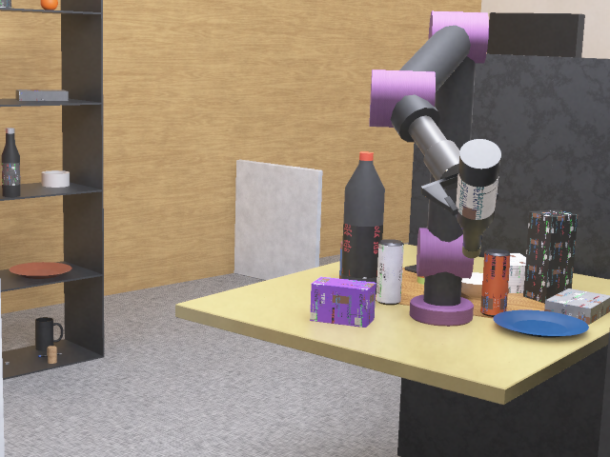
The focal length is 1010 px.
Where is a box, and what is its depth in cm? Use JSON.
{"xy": [342, 302], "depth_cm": 197.3}
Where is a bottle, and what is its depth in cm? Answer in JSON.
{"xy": [477, 191], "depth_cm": 149.0}
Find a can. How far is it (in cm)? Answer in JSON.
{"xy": [390, 271], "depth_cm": 212.2}
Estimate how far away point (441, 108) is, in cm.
194.9
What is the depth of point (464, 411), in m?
2.789
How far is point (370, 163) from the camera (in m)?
2.185
